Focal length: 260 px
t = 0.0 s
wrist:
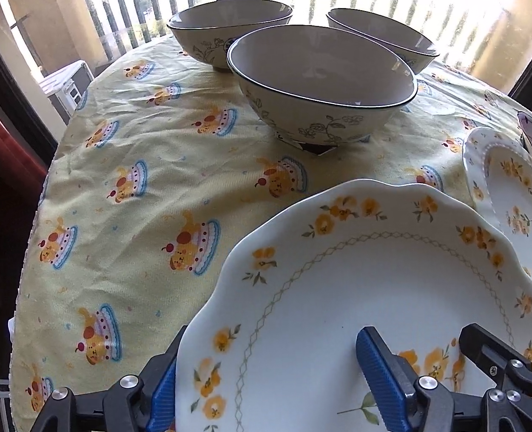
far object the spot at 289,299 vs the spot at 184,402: The spot at 289,299.
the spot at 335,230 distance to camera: 13 centimeters.
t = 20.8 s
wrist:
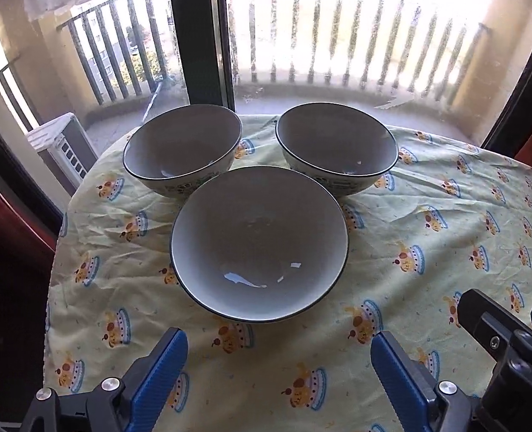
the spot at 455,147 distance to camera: 36 centimeters.
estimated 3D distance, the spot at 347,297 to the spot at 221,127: 22 centimeters.
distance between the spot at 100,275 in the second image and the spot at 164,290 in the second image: 8 centimeters.
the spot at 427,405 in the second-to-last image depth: 5 centimeters.
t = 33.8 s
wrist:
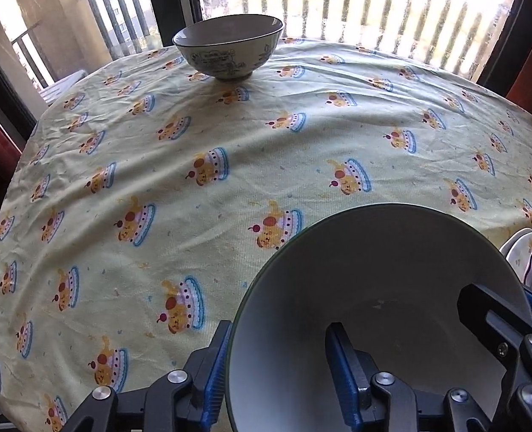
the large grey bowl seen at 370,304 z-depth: 11 centimeters.
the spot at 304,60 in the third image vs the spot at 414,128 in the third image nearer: The spot at 414,128 in the third image.
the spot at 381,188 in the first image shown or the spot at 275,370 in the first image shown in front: The spot at 275,370 in the first image shown.
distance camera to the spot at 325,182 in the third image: 21 centimeters.
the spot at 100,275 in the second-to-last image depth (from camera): 23 centimeters.
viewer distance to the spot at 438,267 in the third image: 10 centimeters.
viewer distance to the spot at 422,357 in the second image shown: 18 centimeters.
